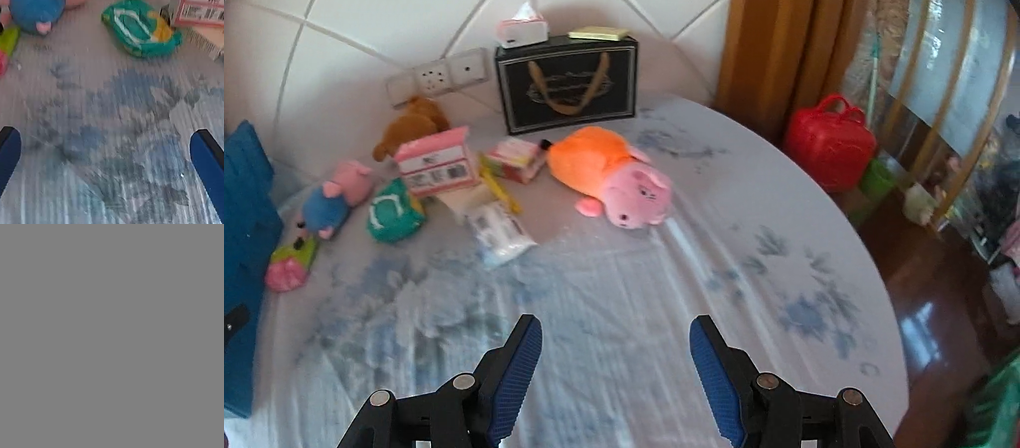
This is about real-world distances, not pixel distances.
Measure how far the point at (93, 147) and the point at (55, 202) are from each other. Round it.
I get 8 cm.
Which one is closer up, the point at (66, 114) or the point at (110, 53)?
The closer one is the point at (66, 114).
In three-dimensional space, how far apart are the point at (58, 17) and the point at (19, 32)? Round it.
That's roughly 8 cm.
